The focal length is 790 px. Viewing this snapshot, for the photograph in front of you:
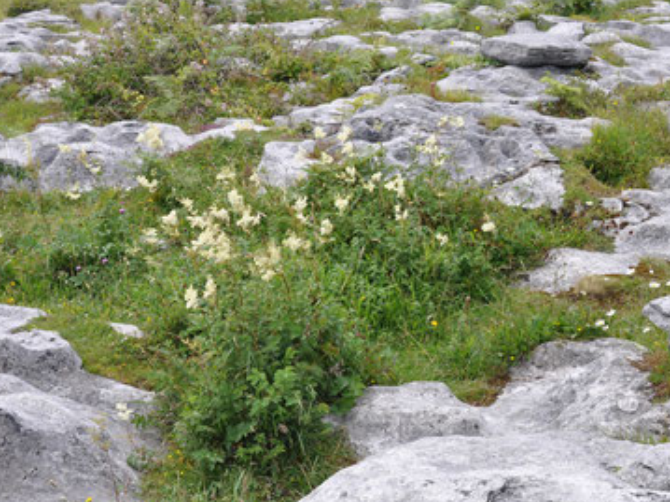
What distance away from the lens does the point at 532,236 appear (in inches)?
336

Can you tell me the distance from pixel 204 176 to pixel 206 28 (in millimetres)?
5359

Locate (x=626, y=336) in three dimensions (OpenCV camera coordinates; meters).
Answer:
(2.59, 0.76, 6.83)

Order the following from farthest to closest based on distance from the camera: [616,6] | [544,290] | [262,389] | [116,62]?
[616,6]
[116,62]
[544,290]
[262,389]

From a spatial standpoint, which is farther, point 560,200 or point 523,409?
point 560,200

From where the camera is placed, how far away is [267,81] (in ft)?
44.6

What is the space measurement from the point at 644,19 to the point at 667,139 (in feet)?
21.8

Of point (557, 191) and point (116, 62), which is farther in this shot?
point (116, 62)

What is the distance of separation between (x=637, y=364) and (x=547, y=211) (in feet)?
10.2

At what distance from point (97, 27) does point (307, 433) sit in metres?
14.5

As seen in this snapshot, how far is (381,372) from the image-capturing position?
6.50 metres

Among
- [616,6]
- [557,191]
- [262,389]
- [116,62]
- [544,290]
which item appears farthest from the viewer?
[616,6]

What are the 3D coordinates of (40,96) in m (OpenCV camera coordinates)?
(-4.93, -2.61, 14.02)

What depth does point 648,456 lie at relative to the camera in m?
4.48

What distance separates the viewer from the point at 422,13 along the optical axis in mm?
17087

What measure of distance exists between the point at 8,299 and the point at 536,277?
5417 millimetres

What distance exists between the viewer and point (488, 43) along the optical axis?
13614mm

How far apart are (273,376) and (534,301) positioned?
3.08 meters

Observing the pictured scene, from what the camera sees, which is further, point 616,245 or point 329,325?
point 616,245

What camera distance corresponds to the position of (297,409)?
5.51 m

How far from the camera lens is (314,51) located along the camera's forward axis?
1451cm

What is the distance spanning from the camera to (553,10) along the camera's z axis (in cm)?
1648

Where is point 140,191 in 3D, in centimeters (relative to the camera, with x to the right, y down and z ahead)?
(-245, -76, 1047)
